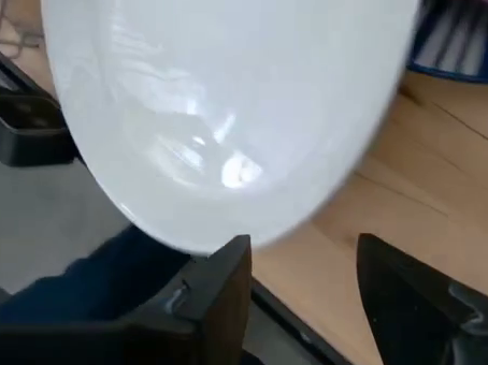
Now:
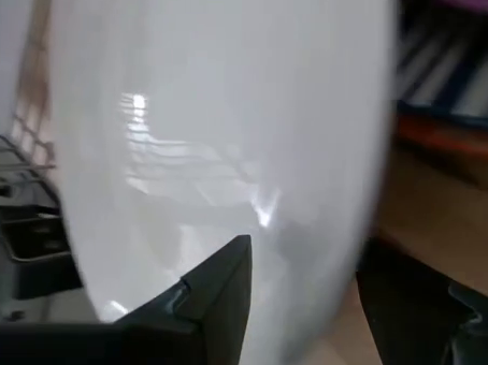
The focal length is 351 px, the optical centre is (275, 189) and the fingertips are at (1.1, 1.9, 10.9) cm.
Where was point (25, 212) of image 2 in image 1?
[0, 87]
